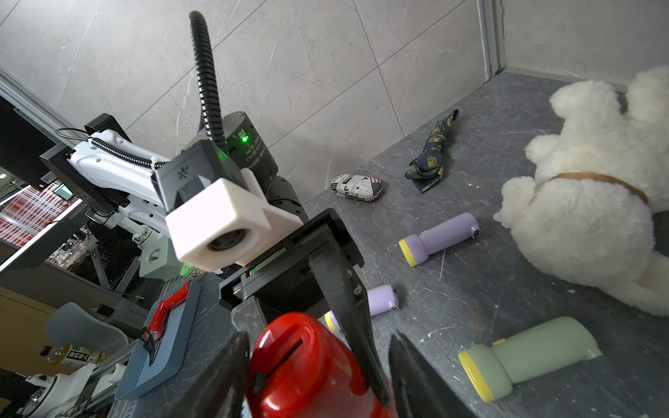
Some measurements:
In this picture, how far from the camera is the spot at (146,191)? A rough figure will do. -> 31 centimeters
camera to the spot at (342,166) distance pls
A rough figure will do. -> 76 centimeters
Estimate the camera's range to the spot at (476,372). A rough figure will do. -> 25 centimeters
